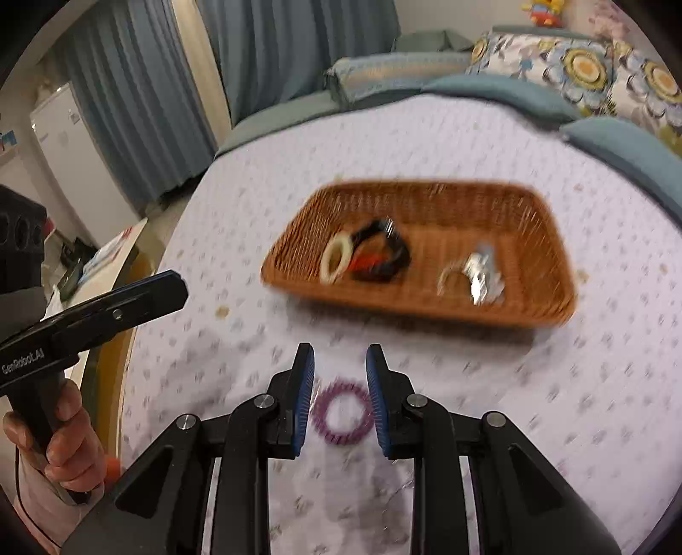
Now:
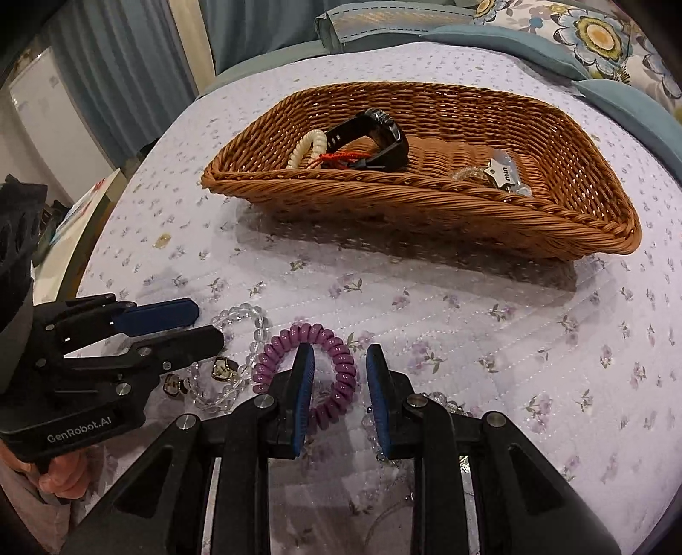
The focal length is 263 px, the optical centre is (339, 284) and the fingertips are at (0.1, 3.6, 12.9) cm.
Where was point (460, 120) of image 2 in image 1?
[453, 209]
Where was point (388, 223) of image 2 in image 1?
[396, 310]
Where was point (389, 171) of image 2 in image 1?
[397, 272]
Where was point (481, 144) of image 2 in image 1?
[469, 230]
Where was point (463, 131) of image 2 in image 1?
[456, 218]
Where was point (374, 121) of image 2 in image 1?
[385, 232]
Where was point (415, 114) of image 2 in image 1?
[418, 208]
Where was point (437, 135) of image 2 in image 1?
[435, 224]
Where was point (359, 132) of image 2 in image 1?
[373, 231]
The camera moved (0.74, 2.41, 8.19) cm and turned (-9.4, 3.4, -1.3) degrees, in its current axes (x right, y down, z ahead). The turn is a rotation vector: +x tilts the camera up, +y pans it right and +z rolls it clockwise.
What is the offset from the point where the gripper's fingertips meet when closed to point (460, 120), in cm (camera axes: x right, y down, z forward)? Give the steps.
Same point in image 1: (453, 209)
Lens distortion: too large to triangulate
Estimated depth ≈ 19.5 cm
Right of the camera ≈ 11.5 cm
Down from the camera ≈ -15.7 cm
Offset = (right, down, depth) - fingertips = (11.5, -15.7, 19.5) - (0.1, 3.6, 12.9) = (11.4, -19.3, 6.6) cm
Between the fingers? no
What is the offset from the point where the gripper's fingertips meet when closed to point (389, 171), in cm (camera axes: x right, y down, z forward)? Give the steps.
Same point in image 1: (397, 272)
Lens distortion: too large to triangulate
Estimated depth ≈ 16.7 cm
Right of the camera ≈ 3.4 cm
Down from the camera ≈ -7.8 cm
Offset = (right, down, depth) - fingertips = (3.4, -7.8, 16.7) - (0.1, 3.6, 12.9) = (3.3, -11.4, 3.8) cm
Between the fingers? no
